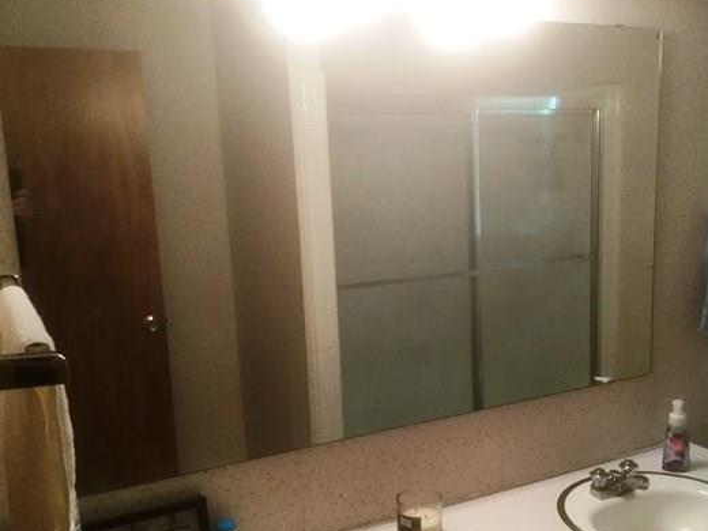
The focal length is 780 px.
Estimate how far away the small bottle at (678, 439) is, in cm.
207.1
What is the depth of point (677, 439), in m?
2.041
